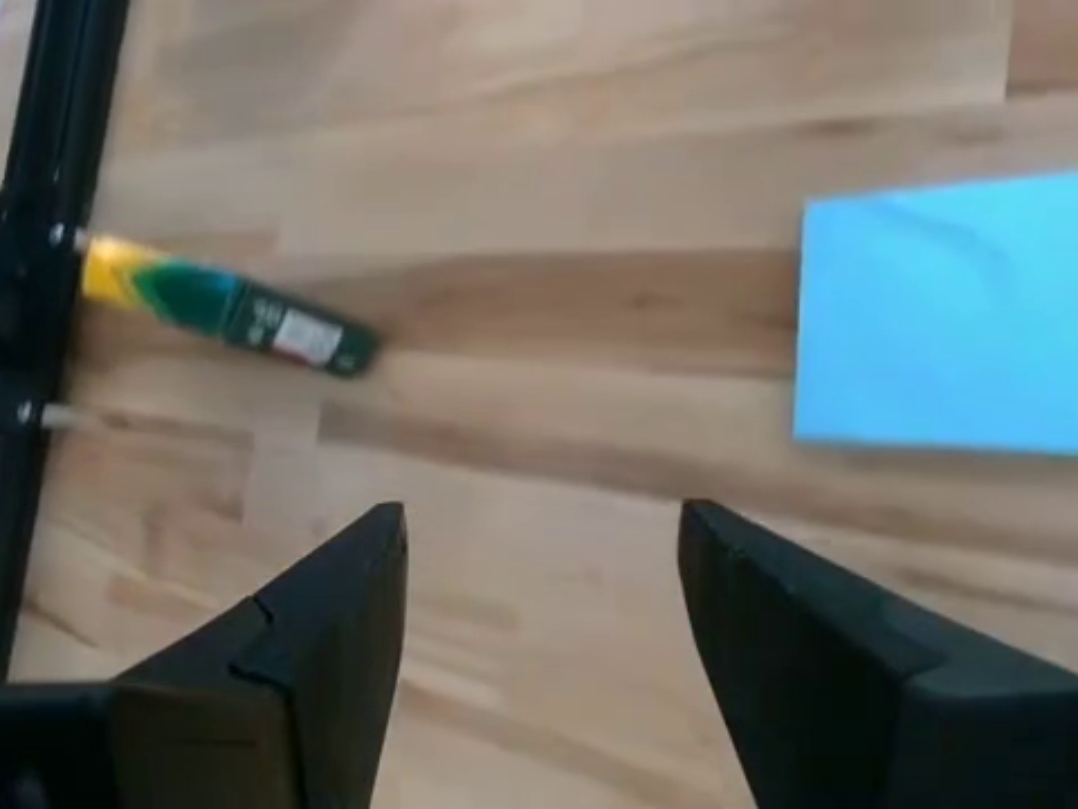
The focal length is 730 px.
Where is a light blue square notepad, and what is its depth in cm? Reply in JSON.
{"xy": [955, 317], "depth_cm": 20.6}
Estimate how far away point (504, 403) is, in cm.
28.3
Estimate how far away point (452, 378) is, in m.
0.297
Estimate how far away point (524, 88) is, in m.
0.295
